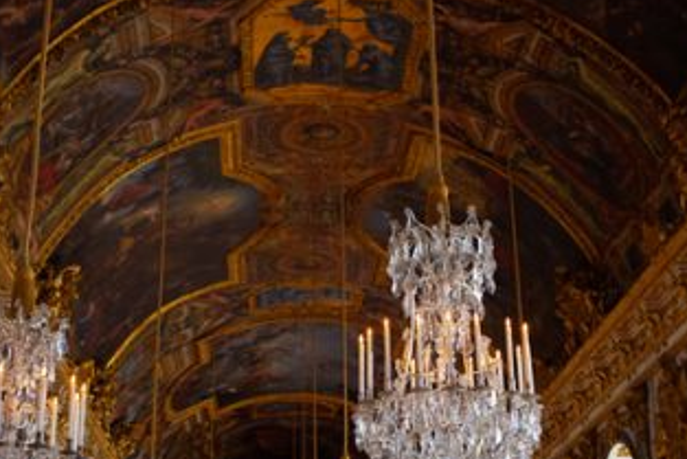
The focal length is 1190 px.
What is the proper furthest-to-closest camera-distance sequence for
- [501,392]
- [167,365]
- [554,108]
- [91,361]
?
[167,365]
[91,361]
[554,108]
[501,392]

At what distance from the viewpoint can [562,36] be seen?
42.7ft

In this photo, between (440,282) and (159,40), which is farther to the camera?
(159,40)

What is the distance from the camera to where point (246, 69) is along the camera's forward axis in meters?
15.1

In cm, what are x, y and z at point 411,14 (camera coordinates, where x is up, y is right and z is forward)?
(255, 81, 1401)

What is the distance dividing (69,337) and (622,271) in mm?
8365

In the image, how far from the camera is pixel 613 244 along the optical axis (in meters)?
15.4

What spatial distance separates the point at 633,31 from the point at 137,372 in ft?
45.9

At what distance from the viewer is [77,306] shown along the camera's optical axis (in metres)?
18.2

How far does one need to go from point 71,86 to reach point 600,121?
242 inches

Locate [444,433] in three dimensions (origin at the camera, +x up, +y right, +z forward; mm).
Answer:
(-1102, 546, 6405)

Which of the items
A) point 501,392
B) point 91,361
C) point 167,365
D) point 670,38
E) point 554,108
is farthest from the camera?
point 167,365

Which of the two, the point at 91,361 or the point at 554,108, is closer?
the point at 554,108

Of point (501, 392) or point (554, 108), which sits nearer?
point (501, 392)

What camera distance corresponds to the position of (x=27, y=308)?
623cm

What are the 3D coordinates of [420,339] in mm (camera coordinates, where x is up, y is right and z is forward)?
(-619, 434, 6689)

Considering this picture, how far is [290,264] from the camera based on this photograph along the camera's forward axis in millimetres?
21913

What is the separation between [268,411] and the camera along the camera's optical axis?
104 ft

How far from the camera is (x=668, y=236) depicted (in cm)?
1297

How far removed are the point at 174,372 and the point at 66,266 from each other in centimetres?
890

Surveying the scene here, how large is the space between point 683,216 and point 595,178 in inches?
89.7

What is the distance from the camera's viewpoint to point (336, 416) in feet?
106

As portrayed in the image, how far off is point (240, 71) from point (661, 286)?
5.88 meters
